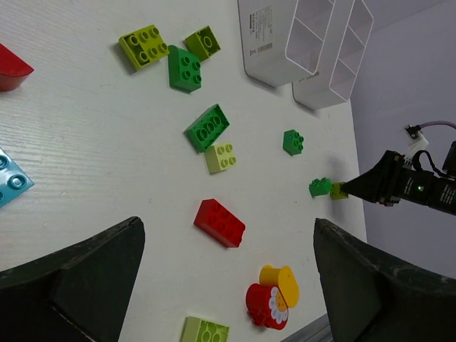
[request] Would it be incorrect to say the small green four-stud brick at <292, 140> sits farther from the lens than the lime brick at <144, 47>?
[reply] no
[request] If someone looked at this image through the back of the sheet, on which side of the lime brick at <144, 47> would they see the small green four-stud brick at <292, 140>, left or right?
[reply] left
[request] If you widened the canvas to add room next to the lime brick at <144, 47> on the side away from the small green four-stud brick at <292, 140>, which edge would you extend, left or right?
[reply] left
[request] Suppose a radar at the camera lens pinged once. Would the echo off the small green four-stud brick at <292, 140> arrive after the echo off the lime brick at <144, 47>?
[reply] yes
